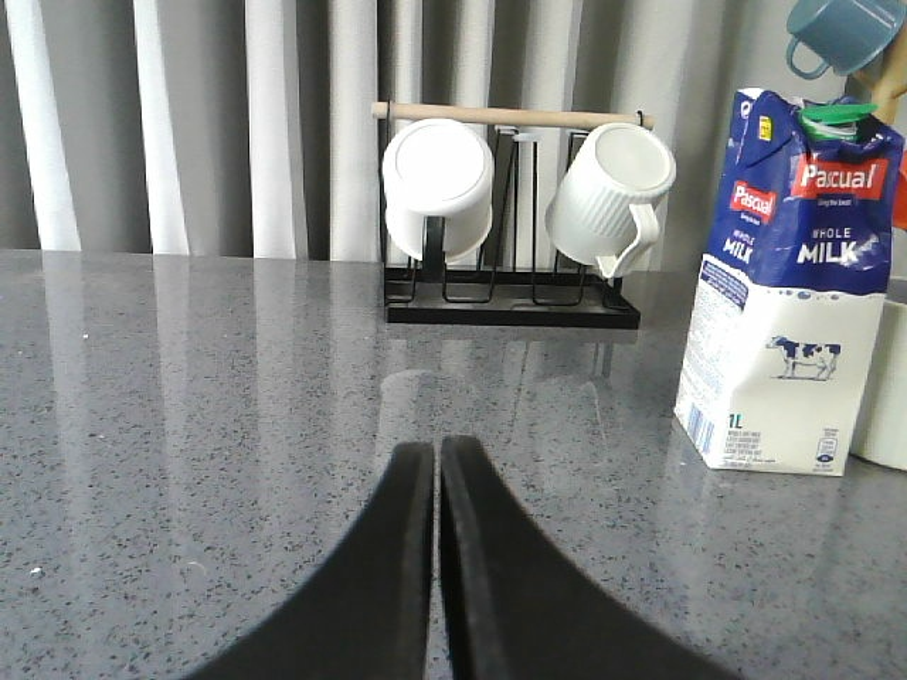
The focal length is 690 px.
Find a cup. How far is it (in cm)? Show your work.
Position in the image: (600, 218)
Edge pixels: (580, 262), (652, 133)
Span in the image = √((652 − 580)² + (262 − 133)²) = 148 px
True span ≈ 11.8 cm
Distance from the camera = focal length × true span ÷ span in the image = 690 × 11.8 ÷ 148 = 55.0 cm
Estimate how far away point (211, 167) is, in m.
0.746
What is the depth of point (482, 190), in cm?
52.9
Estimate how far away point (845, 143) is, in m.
0.335
